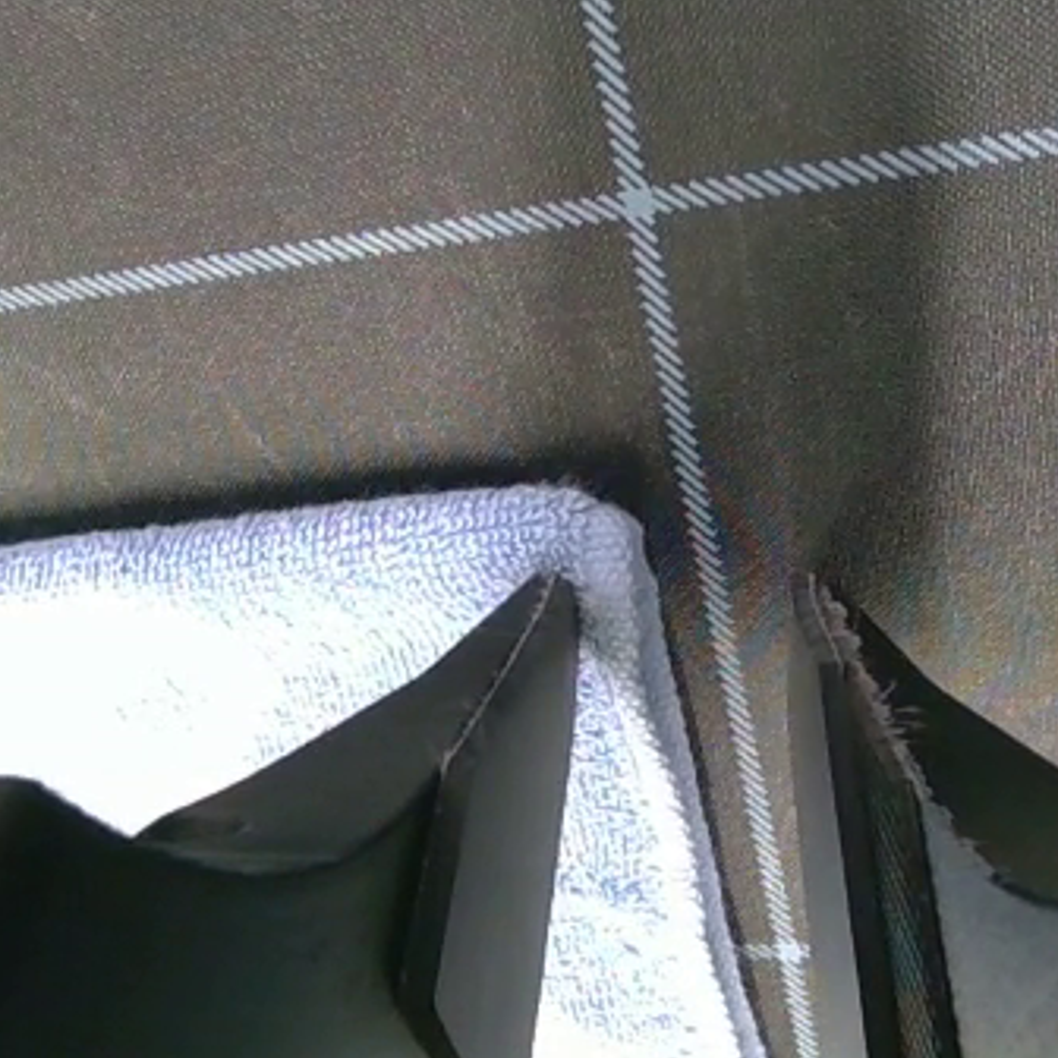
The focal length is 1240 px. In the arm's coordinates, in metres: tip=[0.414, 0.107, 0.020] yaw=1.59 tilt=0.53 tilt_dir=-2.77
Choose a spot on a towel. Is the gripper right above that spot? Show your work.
Towel: at (140, 669)
Where the gripper would land: (686, 593)
Gap right in the image: about -0.075 m
Gap up in the image: about -0.018 m
Image right, in the arm's axes = (cos(yaw), sin(yaw)) = (cos(1.59), sin(1.59)) = (-0.019, 1.000)
Image up, in the arm's axes = (-sin(yaw), cos(yaw)) = (-1.000, -0.019)
Move = gap right * image right + gap up * image up = -0.075 * (-0.019, 1.000) + (-0.018) * (-1.000, -0.019) = (0.019, -0.075) m
Target = tip + move = (0.414, 0.107) + (0.019, -0.075) = (0.433, 0.032) m
Length of the move = sqrt(0.019^2 + (-0.075)^2) = 0.077 m
Lined up (within 0.02 m)? 0.077 >= 0.02, so no
